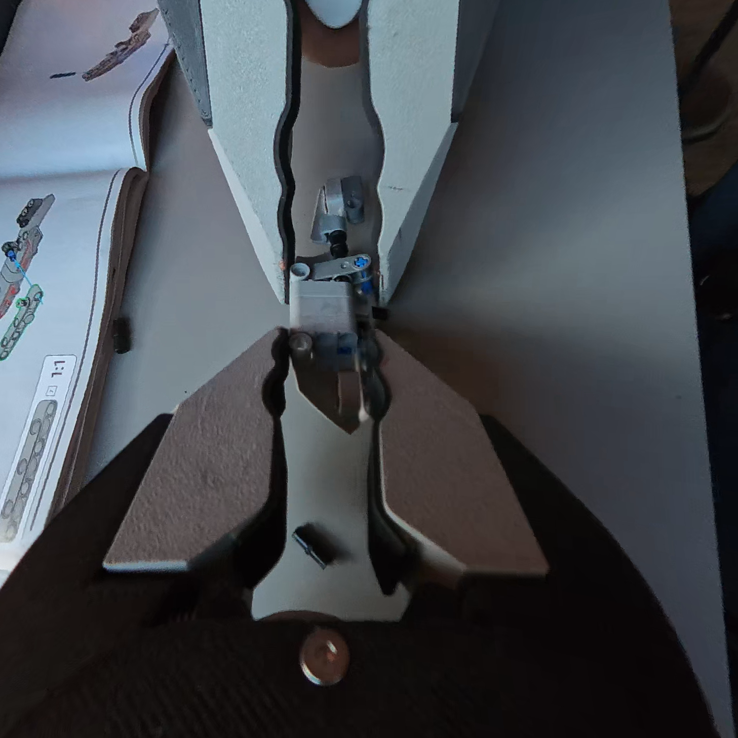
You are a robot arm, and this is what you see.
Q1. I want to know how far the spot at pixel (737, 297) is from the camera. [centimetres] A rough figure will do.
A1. 21 cm

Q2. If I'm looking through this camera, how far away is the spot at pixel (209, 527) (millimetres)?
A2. 66 mm

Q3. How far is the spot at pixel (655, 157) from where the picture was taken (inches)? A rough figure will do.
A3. 7 in

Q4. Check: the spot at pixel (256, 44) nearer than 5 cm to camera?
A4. Nope

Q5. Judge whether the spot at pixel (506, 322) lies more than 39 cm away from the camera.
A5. Nope

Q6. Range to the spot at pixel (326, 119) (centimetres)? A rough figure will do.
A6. 20 cm

